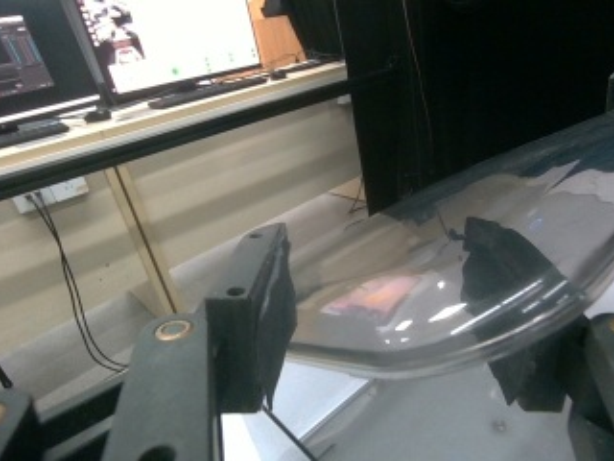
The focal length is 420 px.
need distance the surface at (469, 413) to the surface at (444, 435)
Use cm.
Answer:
2.1cm
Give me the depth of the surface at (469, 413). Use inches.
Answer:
9.4in
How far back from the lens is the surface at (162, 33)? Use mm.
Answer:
1519mm
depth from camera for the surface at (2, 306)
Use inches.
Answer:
45.9in
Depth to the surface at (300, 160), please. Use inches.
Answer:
65.0in
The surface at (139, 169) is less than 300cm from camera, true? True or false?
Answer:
true
